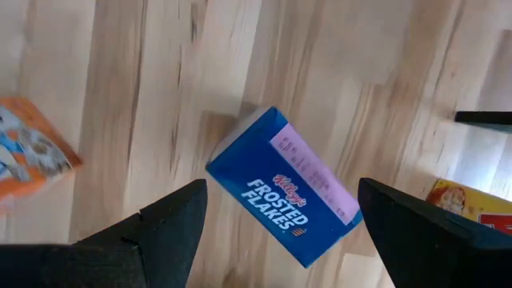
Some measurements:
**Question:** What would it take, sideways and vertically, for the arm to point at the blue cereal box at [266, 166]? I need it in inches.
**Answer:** 0.3 inches left, 0.3 inches up

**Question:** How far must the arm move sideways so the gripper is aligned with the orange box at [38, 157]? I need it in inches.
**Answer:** 6.9 inches left

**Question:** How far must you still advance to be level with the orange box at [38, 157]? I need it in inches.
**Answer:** 3.1 inches

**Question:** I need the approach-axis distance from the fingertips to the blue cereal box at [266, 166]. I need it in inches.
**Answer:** 0.3 inches

